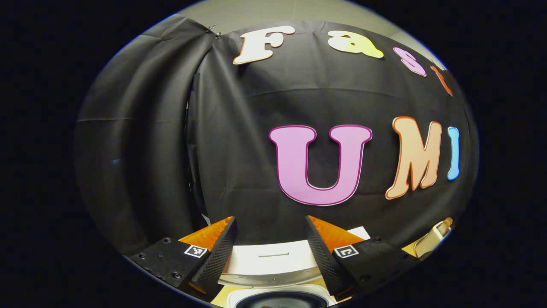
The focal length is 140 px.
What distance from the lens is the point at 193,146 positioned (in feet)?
1.30

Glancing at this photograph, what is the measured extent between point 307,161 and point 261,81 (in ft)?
1.09

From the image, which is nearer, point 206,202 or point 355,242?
point 355,242

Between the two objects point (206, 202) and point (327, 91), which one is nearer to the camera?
point (327, 91)

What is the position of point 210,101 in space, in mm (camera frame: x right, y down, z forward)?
(-219, -218, 409)

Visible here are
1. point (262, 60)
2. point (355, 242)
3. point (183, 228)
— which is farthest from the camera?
point (262, 60)

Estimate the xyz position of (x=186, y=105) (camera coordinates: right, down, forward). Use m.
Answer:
(-0.294, -0.196, 0.368)

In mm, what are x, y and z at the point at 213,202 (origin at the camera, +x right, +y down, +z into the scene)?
(-205, 180, 417)

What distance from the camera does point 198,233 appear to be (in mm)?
89

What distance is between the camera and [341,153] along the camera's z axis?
349 millimetres

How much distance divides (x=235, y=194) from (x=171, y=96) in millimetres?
439

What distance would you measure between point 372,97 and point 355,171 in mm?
256

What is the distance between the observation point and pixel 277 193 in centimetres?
41.6

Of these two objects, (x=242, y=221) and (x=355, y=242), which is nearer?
(x=355, y=242)

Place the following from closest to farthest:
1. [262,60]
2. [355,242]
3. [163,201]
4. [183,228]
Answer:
[355,242] < [163,201] < [183,228] < [262,60]

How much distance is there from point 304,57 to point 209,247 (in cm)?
55.2

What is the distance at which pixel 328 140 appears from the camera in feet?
1.19

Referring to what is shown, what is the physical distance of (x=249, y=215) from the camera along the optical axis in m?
0.43

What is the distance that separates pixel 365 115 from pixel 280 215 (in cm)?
44.1

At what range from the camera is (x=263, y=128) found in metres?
0.41

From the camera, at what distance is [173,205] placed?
31.7cm

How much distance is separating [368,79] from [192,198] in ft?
2.38

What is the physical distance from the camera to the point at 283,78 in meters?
0.37
